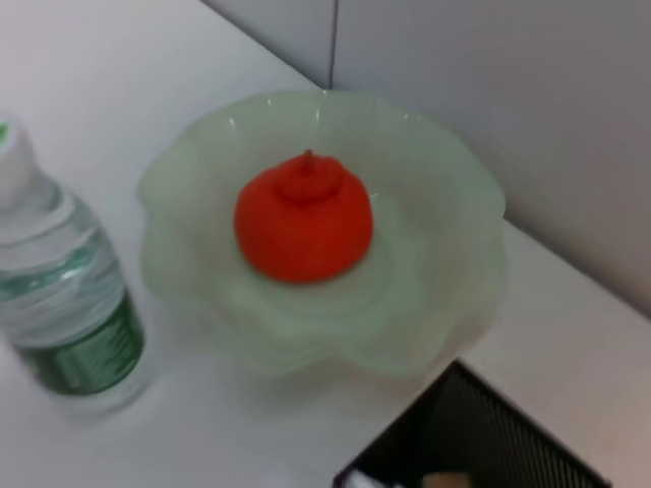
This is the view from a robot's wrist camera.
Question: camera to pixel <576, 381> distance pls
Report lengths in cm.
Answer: 36.6 cm

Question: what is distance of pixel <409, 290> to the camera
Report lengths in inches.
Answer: 15.3 in

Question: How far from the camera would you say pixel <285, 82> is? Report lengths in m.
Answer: 0.522 m

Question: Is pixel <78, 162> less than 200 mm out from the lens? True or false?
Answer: false

